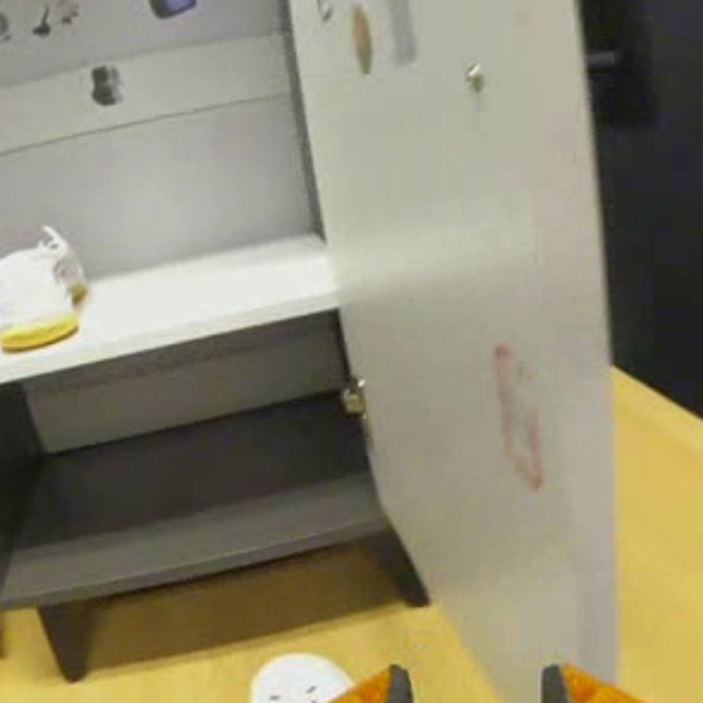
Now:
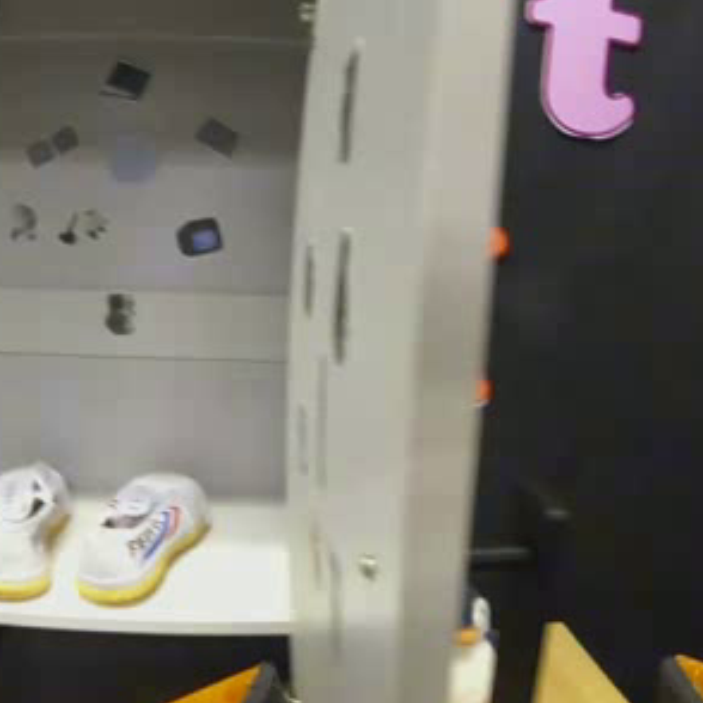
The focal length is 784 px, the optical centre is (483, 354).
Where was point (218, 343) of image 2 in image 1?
[207, 92]
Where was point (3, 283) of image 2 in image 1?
out of view
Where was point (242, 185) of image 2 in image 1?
out of view
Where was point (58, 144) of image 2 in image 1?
out of view
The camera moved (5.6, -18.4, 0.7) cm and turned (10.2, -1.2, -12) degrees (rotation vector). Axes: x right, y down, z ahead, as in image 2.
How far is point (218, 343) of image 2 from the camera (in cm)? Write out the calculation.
Same point in image 1: (207, 92)
Lens distortion: too large to triangulate
Depth by eye ≈ 69.7 cm
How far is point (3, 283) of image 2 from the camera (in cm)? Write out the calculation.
Same point in image 1: out of view, so can't triangulate
Depth by eye ≈ 62.4 cm
